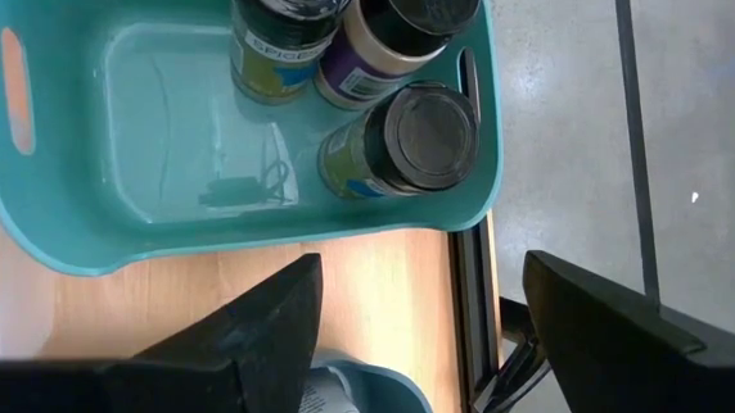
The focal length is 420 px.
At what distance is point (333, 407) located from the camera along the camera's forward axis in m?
0.190

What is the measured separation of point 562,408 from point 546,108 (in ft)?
3.233

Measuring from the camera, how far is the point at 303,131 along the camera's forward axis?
256mm

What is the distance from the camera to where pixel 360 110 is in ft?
0.874

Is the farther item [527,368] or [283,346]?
[527,368]

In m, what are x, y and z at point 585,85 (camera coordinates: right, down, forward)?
(0.755, -0.421, 1.419)

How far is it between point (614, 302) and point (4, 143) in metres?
0.193

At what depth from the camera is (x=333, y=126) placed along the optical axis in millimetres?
262

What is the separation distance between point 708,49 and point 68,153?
2.162m

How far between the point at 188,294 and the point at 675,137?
185.6cm

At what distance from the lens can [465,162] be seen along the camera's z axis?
170 mm

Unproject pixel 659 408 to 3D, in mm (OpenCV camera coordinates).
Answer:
(43, 30, 60)

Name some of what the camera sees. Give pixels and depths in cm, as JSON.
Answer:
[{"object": "teal bin", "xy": [111, 252], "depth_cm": 17.4}]

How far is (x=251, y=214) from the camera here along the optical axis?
245 millimetres

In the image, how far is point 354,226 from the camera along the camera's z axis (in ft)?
0.732

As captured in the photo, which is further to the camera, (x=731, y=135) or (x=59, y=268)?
(x=731, y=135)

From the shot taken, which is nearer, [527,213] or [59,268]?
[59,268]

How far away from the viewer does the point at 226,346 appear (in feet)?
0.204
